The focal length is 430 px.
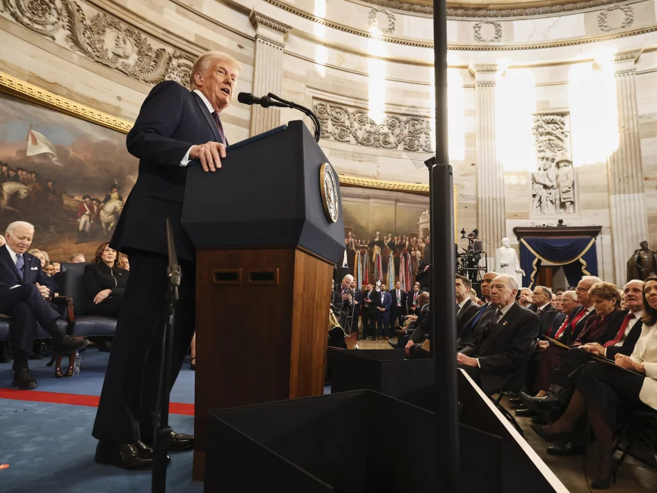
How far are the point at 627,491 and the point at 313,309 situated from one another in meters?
2.18

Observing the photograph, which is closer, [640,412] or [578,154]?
[640,412]

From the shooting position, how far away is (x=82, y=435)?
198 cm

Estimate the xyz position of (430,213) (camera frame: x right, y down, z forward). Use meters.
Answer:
(0.18, -0.06, 0.77)

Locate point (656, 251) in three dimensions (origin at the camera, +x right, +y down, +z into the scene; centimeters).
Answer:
(880, 13, 1124)

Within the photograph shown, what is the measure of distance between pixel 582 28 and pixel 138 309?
15.9m

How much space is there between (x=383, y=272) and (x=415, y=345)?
771 cm

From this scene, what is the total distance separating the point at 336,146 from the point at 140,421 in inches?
440

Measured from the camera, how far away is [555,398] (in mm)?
3149

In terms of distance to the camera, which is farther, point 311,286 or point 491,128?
point 491,128

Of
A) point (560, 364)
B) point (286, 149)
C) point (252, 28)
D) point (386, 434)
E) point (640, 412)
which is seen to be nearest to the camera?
point (386, 434)

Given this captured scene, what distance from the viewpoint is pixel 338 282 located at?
6.92m

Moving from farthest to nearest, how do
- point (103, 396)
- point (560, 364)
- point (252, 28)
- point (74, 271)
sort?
point (252, 28), point (74, 271), point (560, 364), point (103, 396)

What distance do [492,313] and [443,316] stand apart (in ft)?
12.2

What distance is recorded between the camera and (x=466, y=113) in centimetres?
1318

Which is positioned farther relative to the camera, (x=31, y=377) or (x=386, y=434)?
(x=31, y=377)

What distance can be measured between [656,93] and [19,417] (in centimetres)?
1570

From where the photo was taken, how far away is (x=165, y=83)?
1.72 metres

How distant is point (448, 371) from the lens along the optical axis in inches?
25.6

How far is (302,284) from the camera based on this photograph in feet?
4.42

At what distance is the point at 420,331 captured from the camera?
5.22 m

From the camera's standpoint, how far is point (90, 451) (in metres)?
1.75

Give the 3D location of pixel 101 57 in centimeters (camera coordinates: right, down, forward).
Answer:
(-429, -358, 845)
